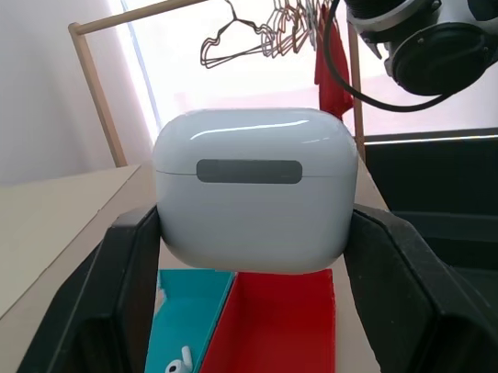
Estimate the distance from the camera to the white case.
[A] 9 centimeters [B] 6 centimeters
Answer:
[A]
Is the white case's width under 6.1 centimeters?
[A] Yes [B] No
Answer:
[A]
